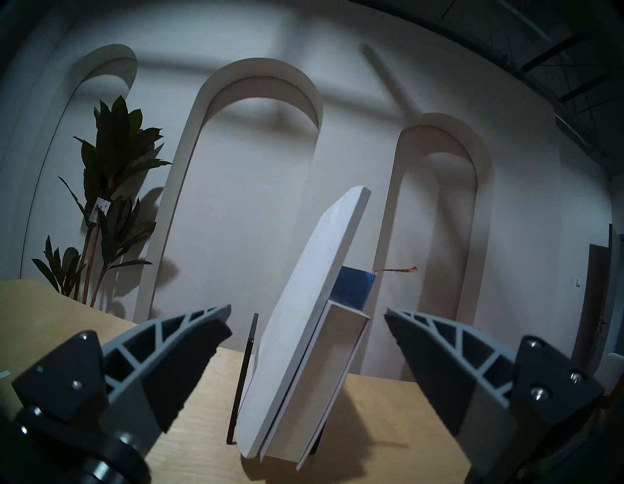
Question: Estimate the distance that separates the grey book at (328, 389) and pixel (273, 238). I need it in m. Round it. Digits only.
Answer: 1.4

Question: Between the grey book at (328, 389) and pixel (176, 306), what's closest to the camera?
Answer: grey book at (328, 389)

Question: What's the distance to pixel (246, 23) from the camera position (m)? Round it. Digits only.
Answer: 1.4

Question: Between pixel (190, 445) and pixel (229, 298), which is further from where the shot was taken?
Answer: pixel (229, 298)

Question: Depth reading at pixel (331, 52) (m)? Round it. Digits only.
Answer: 1.5

